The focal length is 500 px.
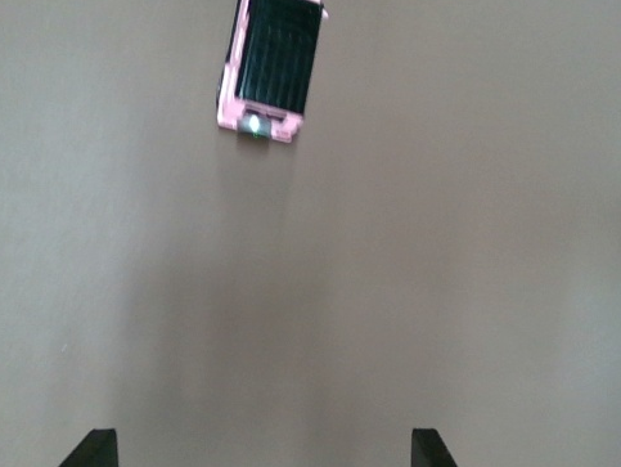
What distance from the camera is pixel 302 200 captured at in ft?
1.127

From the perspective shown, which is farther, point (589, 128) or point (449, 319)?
point (589, 128)

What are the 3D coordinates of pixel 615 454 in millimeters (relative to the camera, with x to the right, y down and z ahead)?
(269, 195, 437)

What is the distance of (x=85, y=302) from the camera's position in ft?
0.977

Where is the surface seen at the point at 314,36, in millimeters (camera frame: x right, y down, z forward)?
(2, -116, 296)

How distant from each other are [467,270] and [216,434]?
0.220 metres

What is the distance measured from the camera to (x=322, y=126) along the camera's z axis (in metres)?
0.348

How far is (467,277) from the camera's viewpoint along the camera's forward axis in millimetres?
387

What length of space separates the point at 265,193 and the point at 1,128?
0.528 feet

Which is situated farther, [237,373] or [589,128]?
[589,128]

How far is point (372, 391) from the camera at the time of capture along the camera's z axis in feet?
1.183

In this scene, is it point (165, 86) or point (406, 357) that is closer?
point (165, 86)

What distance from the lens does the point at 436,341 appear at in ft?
1.241

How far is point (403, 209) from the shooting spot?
14.53 inches

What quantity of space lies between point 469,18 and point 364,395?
0.970 ft

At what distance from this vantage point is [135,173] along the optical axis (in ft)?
1.010

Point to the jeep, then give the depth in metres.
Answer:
(274, 44), 0.286 metres

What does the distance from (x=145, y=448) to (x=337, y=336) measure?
5.73 inches
